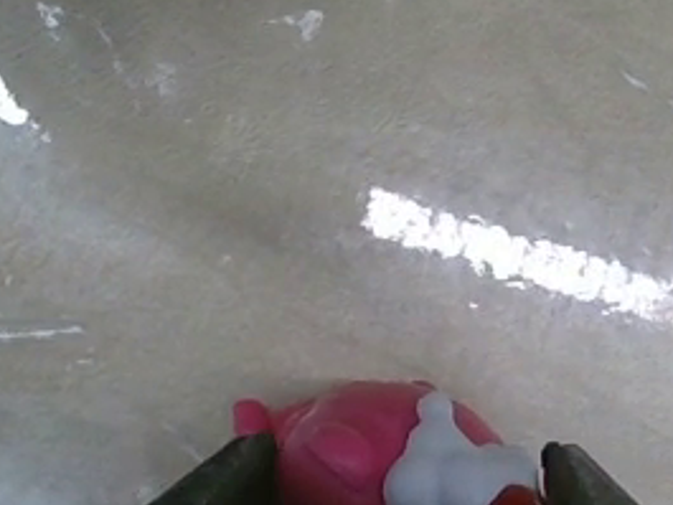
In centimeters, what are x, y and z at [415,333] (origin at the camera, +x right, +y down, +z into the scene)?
(1.4, 1.5, 17.9)

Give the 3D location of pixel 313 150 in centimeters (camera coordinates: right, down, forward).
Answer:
(-0.4, -1.8, 18.0)

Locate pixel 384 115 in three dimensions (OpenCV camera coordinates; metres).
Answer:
(0.009, -0.025, 0.181)

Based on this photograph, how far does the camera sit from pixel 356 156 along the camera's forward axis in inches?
7.10

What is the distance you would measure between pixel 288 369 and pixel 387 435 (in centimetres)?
5.1

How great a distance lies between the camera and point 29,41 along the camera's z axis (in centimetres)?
17.7

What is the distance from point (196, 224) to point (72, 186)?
2.2 cm

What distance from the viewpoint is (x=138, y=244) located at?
0.579 ft

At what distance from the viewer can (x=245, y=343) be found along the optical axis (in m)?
0.18

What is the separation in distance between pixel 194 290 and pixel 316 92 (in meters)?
0.04

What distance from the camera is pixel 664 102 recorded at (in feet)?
0.61

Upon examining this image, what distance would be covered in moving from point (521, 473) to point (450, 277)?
0.06 meters

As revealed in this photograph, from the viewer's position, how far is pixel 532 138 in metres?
0.18

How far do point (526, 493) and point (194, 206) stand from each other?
0.275 ft

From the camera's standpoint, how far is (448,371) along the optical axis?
17.9cm

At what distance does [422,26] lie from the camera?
0.600 ft

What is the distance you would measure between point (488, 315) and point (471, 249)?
0.01m

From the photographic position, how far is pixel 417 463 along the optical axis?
124 millimetres
